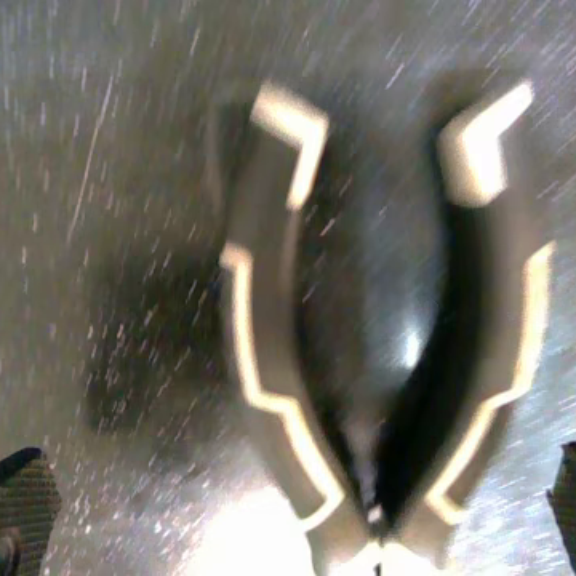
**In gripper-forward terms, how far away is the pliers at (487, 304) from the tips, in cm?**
1.4

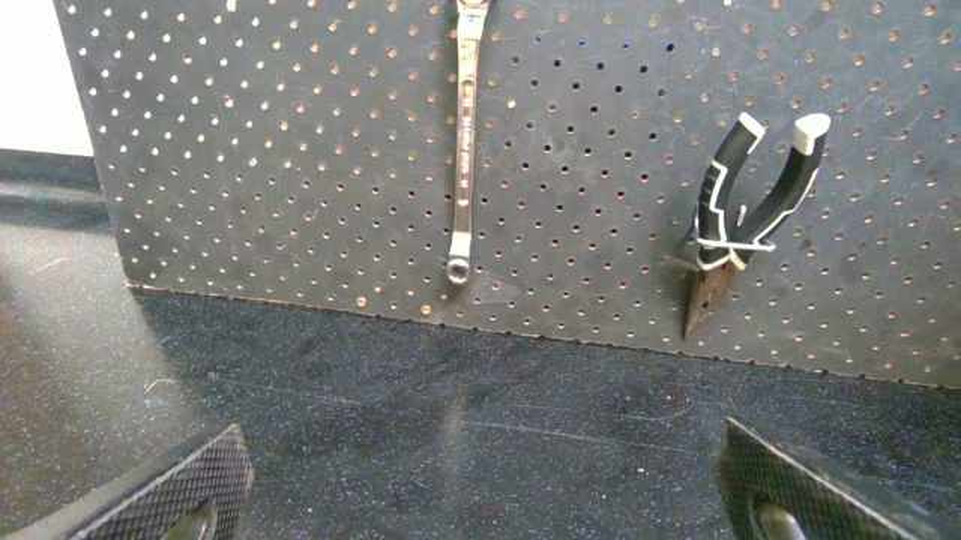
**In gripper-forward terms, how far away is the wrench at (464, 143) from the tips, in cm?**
25.0

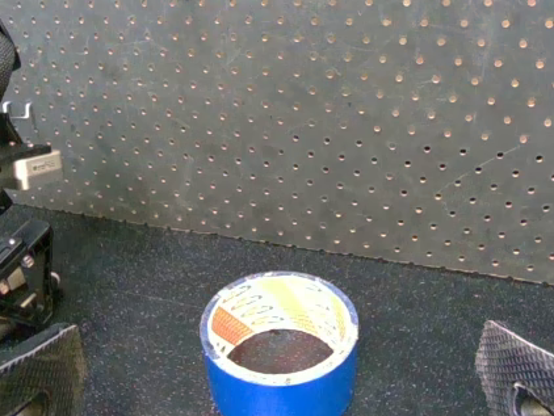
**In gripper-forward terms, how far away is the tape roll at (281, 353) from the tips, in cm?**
13.7

